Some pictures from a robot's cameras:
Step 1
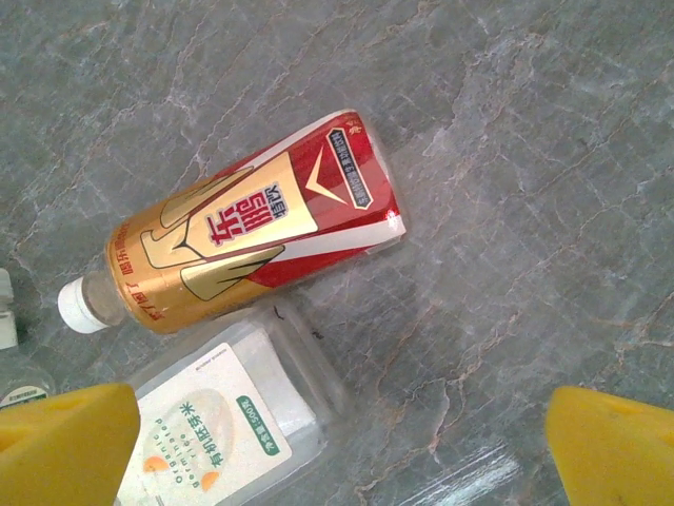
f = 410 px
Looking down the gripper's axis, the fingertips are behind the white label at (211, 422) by 6.8 cm.
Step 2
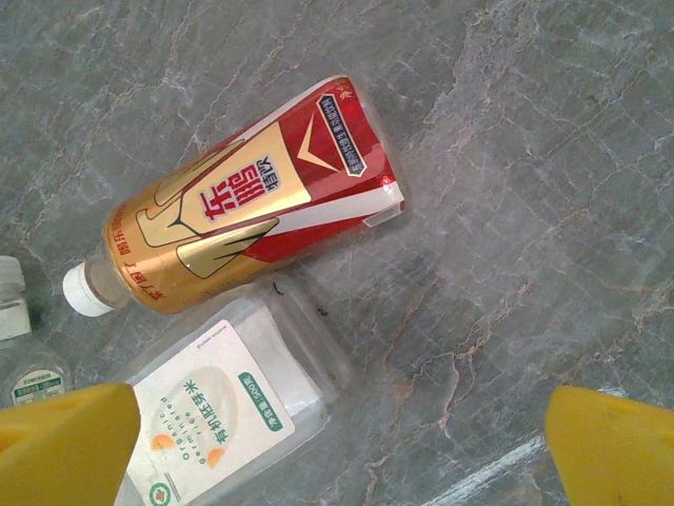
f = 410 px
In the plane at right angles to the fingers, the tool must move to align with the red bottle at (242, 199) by 4.3 cm left and 1.4 cm up.
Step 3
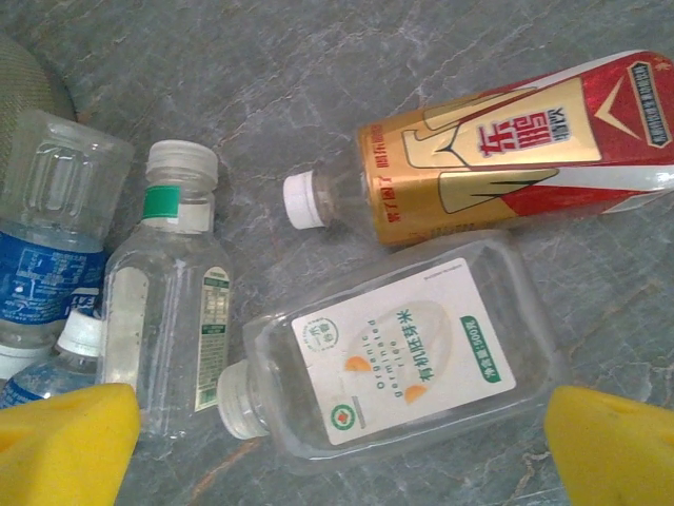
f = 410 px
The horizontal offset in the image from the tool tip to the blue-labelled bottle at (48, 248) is 16.8 cm left.
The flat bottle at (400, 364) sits 9.8 cm from the gripper's fingertips.
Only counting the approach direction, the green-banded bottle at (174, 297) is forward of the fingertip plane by 11.0 cm.
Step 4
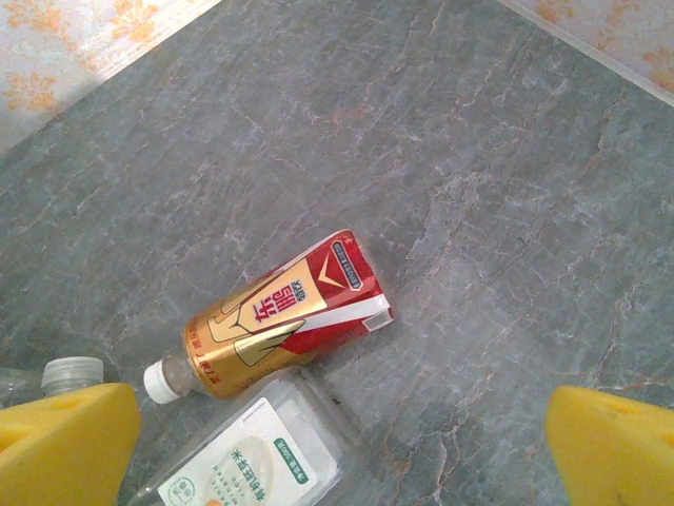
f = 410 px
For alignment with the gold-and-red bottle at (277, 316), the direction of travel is left.
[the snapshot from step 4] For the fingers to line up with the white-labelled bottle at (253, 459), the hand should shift 5.4 cm left.
